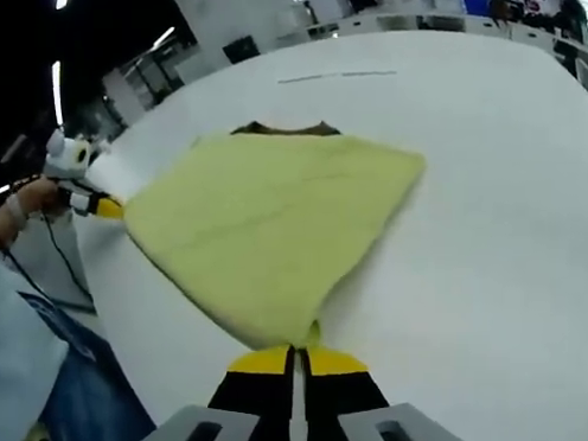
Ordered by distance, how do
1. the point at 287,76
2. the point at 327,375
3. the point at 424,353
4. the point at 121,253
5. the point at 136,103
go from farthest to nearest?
1. the point at 136,103
2. the point at 287,76
3. the point at 121,253
4. the point at 424,353
5. the point at 327,375

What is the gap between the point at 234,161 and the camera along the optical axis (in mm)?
297

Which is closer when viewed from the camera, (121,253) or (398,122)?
(398,122)

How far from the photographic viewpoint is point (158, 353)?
0.550 ft

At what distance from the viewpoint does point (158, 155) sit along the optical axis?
1.754ft

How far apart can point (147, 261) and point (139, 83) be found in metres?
6.795

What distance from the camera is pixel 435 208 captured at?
167 mm

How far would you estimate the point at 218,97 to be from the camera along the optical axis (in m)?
0.703

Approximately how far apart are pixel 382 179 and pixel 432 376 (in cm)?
14.4

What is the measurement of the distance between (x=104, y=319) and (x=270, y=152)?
28.7 cm

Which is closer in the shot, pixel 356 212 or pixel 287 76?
pixel 356 212

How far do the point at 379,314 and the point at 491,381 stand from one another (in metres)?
0.081

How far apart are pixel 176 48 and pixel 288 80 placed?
5.694 metres

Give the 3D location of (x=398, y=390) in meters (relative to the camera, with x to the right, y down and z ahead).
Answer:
(0.055, 0.087, 0.100)

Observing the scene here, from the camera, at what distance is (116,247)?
1.048 ft

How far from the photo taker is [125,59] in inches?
158.52

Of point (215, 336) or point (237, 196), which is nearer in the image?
point (215, 336)

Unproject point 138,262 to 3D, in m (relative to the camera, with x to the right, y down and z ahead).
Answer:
(-0.194, 0.049, 0.266)

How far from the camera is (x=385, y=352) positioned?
11.7 centimetres

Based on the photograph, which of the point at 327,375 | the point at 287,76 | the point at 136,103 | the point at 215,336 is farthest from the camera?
the point at 136,103

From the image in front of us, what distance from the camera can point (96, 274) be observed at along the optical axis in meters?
0.299

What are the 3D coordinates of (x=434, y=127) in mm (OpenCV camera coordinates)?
(153, -105, 233)

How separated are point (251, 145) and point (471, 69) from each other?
0.430 m
